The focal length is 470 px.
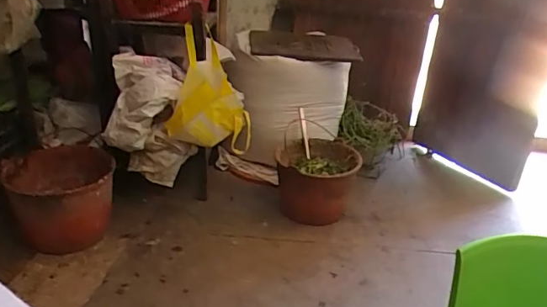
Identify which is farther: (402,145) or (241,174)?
(402,145)

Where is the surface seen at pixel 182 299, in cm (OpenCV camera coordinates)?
(-27.0, 43.3, 140.3)

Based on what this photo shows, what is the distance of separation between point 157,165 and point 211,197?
0.880 ft

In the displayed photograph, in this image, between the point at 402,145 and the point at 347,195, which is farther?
the point at 402,145

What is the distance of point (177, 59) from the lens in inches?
69.64

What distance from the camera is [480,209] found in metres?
1.94

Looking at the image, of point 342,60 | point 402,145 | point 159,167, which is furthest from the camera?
point 402,145

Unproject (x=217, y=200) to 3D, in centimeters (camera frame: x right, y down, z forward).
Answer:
(-22.8, 19.2, 192.7)

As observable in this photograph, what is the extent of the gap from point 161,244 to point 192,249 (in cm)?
13.0

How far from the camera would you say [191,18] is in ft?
5.47

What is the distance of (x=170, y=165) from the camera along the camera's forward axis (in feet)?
5.90

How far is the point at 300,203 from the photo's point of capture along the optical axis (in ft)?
5.73

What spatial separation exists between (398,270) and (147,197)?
993mm

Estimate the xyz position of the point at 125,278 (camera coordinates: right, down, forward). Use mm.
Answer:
(-460, 390, 1475)

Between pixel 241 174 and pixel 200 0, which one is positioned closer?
pixel 200 0

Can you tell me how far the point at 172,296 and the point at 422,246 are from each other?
2.919 ft

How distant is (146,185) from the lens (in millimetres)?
1856

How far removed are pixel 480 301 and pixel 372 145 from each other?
1268 millimetres

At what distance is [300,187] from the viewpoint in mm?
1714

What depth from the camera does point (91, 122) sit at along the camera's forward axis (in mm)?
1894

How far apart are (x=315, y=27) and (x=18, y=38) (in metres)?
1.27

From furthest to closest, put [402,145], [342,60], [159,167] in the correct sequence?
[402,145]
[342,60]
[159,167]

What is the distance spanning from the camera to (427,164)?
7.597ft
